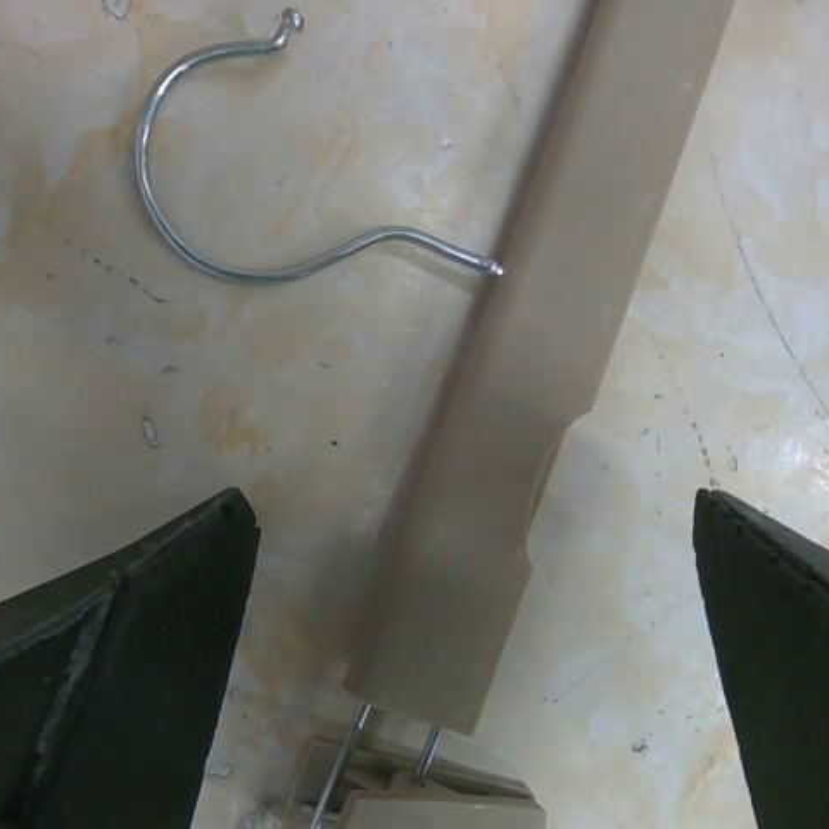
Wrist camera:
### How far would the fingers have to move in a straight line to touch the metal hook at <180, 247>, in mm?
79

